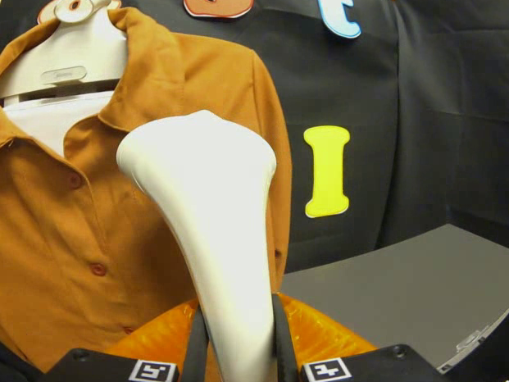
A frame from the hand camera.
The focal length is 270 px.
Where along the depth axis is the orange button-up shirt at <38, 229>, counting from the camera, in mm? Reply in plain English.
Relative to the camera, the orange button-up shirt at <38, 229> sits at a depth of 189 millimeters.
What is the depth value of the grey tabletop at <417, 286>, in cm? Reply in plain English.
The depth of the grey tabletop at <417, 286> is 37.3 centimeters.
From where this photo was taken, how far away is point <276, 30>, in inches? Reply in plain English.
Relative to the camera, point <276, 30> sits at a depth of 25.6 inches.
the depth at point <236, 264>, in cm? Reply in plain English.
Point <236, 264> sits 11.3 centimeters from the camera.
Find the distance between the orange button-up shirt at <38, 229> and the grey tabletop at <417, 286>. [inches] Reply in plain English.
Going straight from the orange button-up shirt at <38, 229> to the grey tabletop at <417, 286> covers 21.1 inches.
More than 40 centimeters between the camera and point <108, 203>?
no
